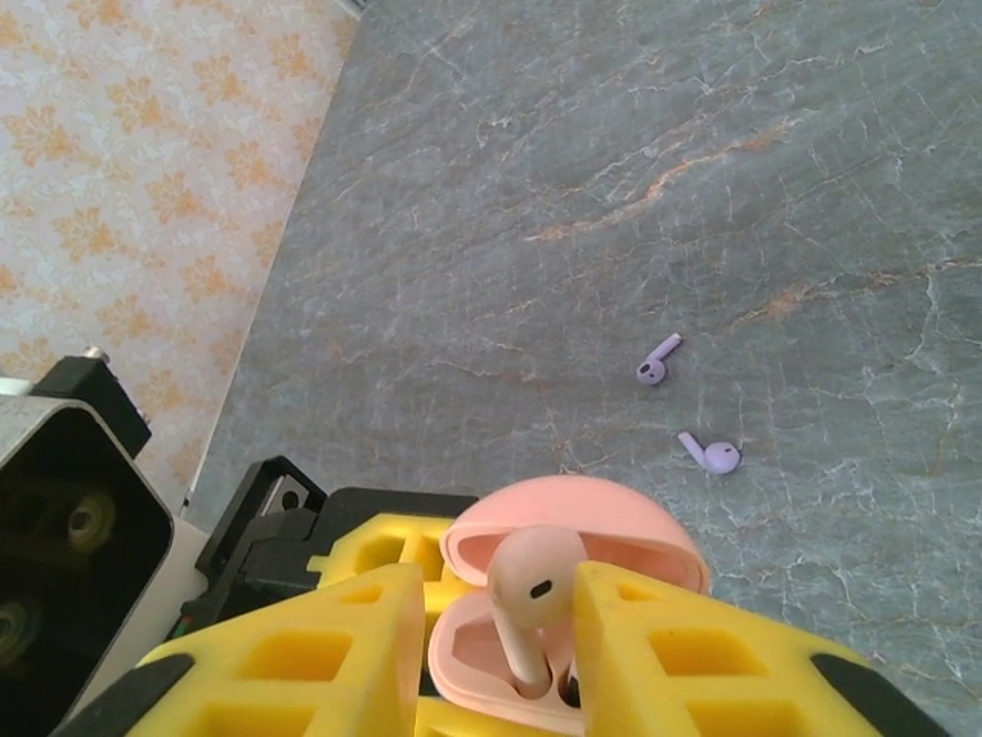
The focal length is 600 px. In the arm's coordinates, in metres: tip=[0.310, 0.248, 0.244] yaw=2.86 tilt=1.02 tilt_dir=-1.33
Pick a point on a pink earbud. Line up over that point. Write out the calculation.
Pink earbud: pixel (533, 564)
Going straight down, the gripper lands at: (499, 589)
Offset right in the picture ≈ 0.007 m
Offset up in the picture ≈ 0.003 m
Picture right, in the arm's axes = (cos(yaw), sin(yaw)) = (cos(2.86), sin(2.86)) = (-0.961, 0.278)
Picture up, in the arm's axes = (-sin(yaw), cos(yaw)) = (-0.278, -0.961)
Move = offset right · picture right + offset up · picture up = 0.007 · (-0.961, 0.278) + 0.003 · (-0.278, -0.961) = (-0.008, -0.001) m
Goal = tip + move = (0.310, 0.248) + (-0.008, -0.001) = (0.302, 0.247) m
Length of the move = √((-0.008)² + (-0.001)²) = 0.008 m
Lined up before moving (within 0.02 m)? 0.008 < 0.02, so yes
